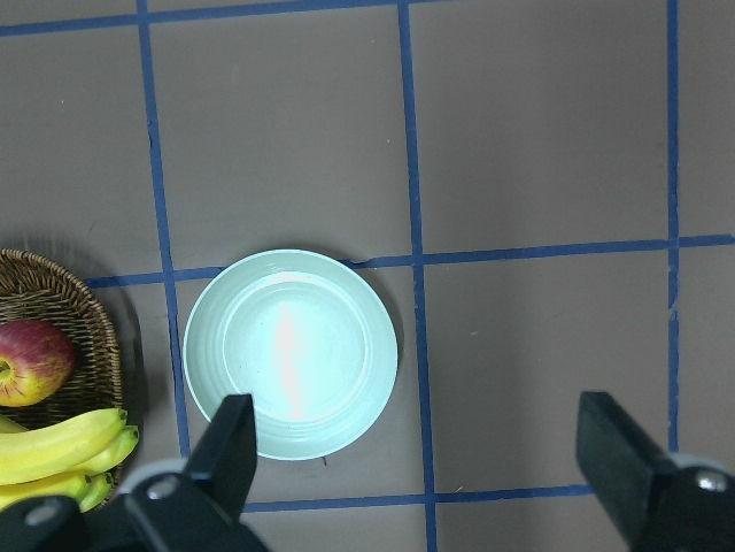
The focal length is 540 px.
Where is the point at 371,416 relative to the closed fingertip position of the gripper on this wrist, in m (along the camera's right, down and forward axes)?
(-0.016, 0.094, 0.343)

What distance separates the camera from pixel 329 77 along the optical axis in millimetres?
494

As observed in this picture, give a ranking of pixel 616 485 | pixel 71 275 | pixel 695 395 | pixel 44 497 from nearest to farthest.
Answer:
1. pixel 44 497
2. pixel 616 485
3. pixel 71 275
4. pixel 695 395

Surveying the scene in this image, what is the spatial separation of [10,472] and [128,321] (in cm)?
15.5

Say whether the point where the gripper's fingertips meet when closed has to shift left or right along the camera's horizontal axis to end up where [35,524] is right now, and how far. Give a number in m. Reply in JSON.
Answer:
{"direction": "left", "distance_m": 0.069}

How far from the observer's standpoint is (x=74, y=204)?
1.668ft

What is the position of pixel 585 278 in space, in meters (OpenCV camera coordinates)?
(0.197, 0.004, 0.506)

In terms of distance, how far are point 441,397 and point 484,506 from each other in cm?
11.9

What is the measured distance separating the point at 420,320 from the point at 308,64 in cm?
25.9

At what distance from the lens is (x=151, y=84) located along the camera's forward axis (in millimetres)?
497

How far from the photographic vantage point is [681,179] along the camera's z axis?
0.496 meters

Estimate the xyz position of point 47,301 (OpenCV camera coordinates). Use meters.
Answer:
(-0.311, 0.026, 0.506)

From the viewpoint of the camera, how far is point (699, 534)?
0.269 feet

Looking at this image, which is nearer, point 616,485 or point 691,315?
point 616,485

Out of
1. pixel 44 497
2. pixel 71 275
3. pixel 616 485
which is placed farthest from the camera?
pixel 71 275

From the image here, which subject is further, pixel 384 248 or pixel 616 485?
pixel 384 248

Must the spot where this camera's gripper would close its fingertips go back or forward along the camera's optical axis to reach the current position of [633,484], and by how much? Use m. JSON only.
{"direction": "back", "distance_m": 0.046}

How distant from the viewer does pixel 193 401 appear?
52.5cm

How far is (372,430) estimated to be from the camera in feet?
1.720

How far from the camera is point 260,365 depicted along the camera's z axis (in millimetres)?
514

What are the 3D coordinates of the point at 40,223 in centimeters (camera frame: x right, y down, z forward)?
(-32.1, -4.8, 51.1)

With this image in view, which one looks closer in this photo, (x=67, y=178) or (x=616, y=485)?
(x=616, y=485)

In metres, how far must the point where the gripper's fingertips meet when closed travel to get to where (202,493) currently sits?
0.072

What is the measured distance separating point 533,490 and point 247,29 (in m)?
0.516

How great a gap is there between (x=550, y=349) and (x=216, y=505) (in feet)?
1.494

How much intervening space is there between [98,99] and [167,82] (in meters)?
0.067

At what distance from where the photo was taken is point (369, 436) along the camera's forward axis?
52.5cm
